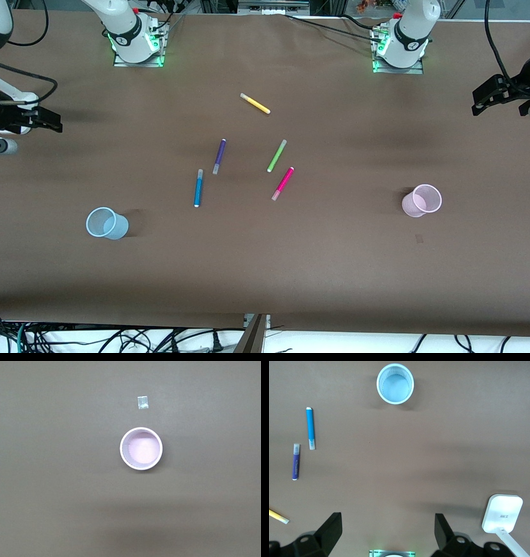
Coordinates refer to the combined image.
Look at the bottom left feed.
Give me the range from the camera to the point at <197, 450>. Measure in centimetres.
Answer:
61.0 centimetres
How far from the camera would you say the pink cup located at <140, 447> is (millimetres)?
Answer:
623 millimetres
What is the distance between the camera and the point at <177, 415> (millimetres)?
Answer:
612 millimetres
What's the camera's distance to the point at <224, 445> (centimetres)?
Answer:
60.1 centimetres
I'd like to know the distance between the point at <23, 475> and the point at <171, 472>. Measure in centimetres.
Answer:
38.5 centimetres
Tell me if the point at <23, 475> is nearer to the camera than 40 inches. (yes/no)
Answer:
yes
